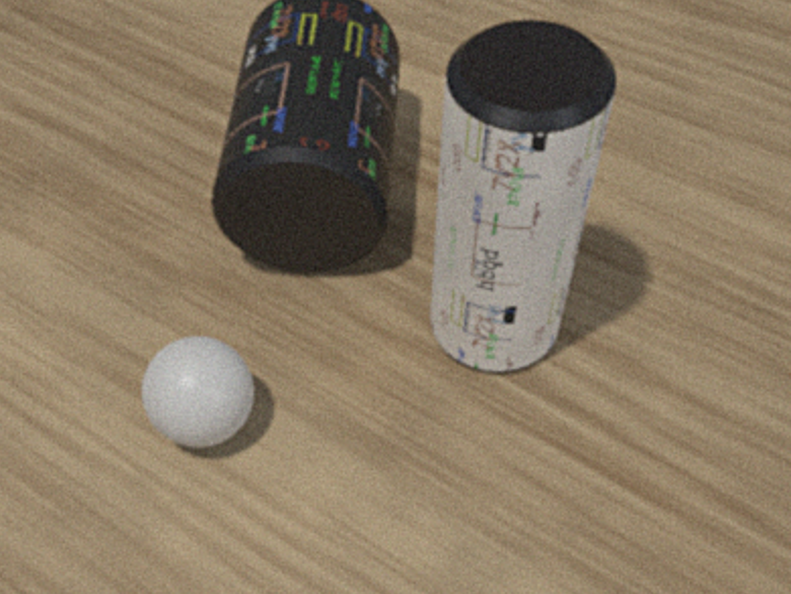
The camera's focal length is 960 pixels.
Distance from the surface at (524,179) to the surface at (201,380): 13 centimeters
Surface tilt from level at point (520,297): 90 deg
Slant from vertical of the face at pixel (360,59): 54 deg
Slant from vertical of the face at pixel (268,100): 69 deg
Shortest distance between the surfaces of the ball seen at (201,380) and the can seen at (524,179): 8 centimeters
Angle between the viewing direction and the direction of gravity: 39 deg
